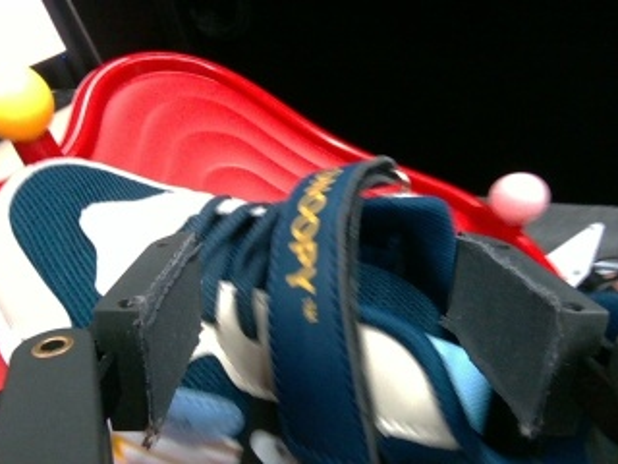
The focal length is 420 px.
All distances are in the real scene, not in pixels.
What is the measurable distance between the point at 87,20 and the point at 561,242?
1.935 metres

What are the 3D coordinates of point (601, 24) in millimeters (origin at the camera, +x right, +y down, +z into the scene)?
(761, -542, 1121)

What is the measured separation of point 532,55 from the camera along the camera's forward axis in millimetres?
1219

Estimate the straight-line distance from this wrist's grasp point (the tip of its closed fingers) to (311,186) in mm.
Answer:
22

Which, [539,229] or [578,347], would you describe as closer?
[578,347]

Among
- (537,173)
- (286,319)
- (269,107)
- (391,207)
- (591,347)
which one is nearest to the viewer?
(591,347)

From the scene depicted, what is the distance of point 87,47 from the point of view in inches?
65.94

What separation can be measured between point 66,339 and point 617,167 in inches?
66.92

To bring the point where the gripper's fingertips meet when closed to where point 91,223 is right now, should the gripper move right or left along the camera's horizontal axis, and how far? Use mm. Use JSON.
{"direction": "left", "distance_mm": 76}

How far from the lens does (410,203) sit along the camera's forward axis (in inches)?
4.85

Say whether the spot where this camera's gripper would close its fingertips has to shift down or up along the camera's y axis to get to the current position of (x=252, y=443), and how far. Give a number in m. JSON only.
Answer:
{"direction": "down", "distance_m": 0.046}

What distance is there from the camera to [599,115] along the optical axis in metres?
1.288

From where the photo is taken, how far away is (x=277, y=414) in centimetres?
10.1

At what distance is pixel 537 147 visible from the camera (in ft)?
4.656

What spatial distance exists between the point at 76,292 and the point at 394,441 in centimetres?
8.9

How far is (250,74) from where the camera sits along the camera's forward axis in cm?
154.0

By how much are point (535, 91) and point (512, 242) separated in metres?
1.234

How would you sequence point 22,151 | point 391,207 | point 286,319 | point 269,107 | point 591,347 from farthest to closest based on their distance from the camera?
point 269,107
point 22,151
point 391,207
point 286,319
point 591,347

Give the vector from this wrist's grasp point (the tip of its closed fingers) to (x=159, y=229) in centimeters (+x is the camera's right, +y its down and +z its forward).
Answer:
(-5.3, -0.9, 1.9)

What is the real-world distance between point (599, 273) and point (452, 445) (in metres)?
0.489

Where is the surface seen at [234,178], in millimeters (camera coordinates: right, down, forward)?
(-43, -30, 239)

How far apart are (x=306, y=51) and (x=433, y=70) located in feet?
1.381

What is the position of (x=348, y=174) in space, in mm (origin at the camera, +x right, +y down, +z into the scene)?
(11, -16, 121)

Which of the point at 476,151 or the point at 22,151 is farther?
the point at 476,151

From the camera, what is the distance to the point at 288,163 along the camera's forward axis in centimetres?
26.4

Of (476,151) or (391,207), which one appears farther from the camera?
(476,151)

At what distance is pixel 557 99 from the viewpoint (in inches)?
50.67
